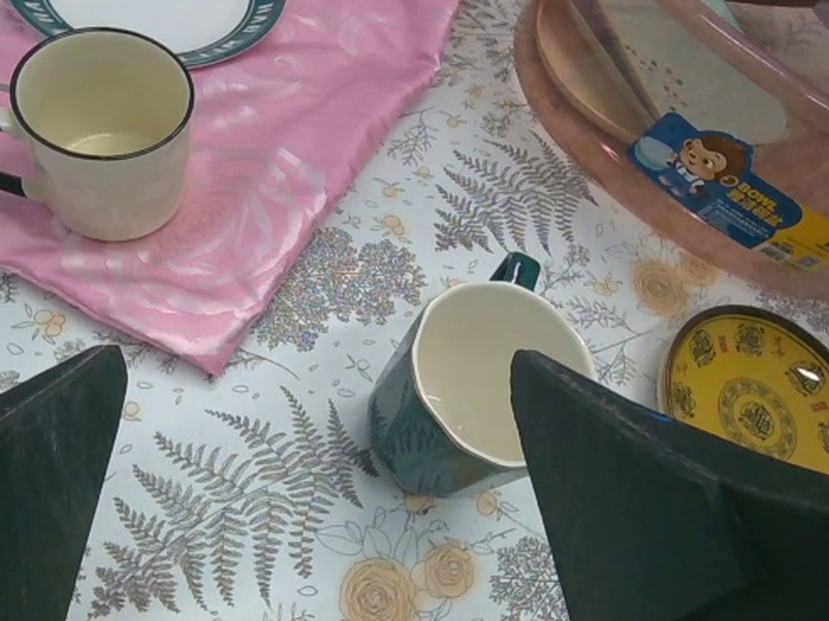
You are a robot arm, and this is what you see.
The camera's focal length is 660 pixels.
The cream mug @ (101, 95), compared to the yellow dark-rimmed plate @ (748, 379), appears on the left side in the image.
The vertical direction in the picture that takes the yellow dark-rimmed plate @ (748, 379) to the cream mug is up.
